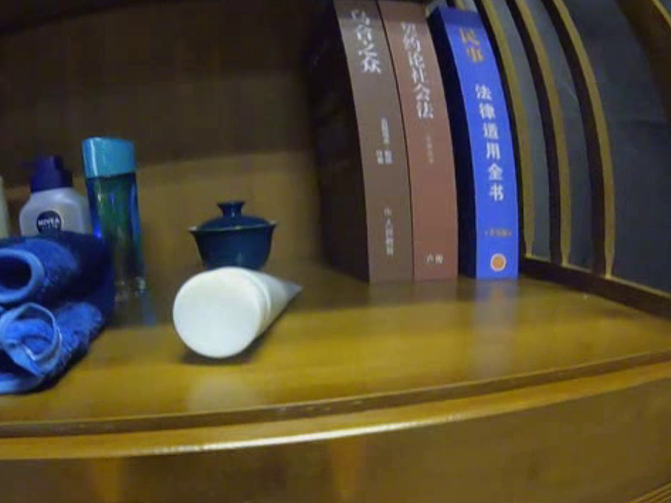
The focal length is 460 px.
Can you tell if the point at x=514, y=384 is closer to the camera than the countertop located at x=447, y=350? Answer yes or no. yes
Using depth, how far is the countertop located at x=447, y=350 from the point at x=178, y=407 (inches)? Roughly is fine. Approximately 4 inches.
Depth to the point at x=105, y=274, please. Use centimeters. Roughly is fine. Close to 28 centimeters.
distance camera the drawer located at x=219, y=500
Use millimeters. Its depth is about 116 millimeters.
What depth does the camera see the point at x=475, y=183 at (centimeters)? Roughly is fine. Roughly 35 centimeters from the viewpoint.
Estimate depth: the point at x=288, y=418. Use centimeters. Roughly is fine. The depth is 13 centimeters.
